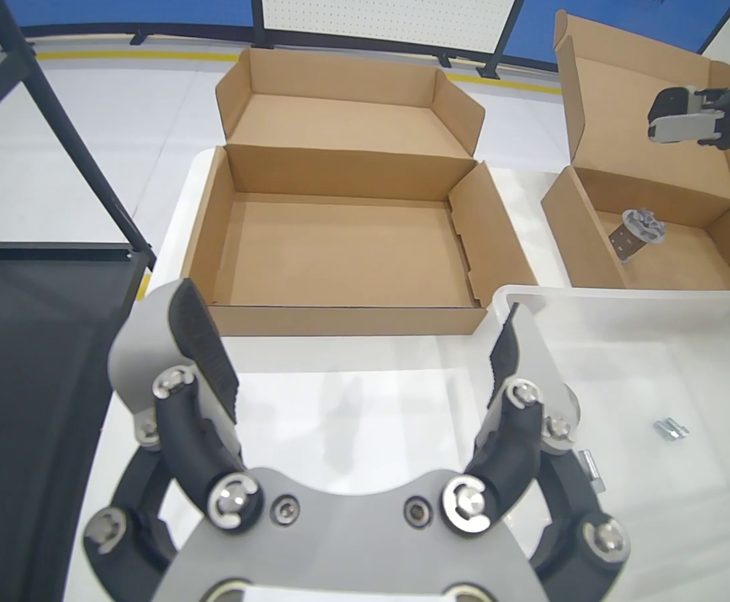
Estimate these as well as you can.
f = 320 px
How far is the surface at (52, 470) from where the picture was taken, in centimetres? 34.7 cm
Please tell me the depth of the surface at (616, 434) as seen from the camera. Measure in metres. 0.327 m
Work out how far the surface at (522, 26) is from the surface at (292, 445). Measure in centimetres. 238.6 cm
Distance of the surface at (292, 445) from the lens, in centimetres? 27.1 cm
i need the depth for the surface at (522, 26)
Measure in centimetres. 169.6 cm
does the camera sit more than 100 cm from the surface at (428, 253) no
